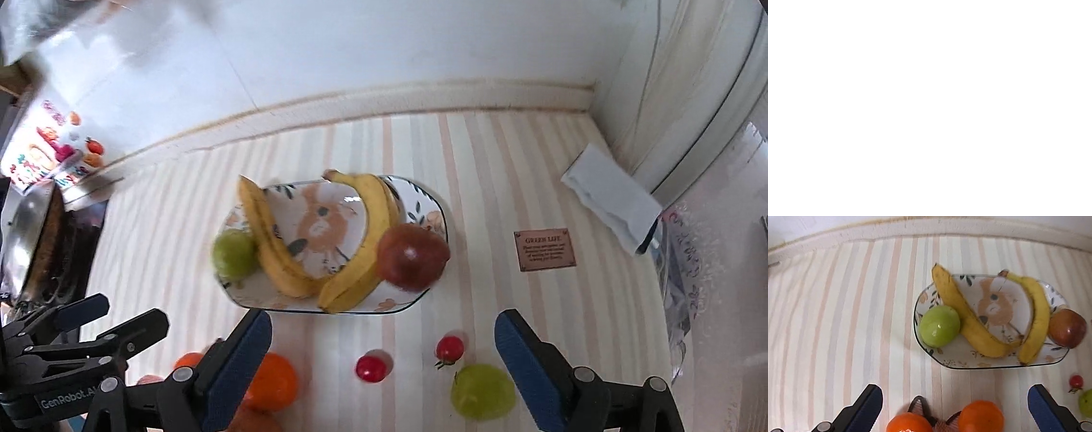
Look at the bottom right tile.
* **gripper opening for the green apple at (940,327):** 6.3 centimeters
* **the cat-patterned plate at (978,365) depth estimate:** 27.6 centimeters
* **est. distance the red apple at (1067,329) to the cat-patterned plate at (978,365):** 14.3 centimeters
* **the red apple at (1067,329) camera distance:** 25.2 centimeters
